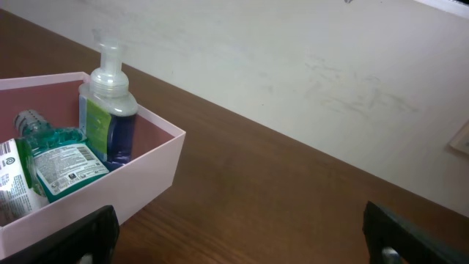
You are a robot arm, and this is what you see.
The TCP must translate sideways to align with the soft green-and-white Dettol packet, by eighteen centimetres left.
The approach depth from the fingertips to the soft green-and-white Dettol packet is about nine centimetres.
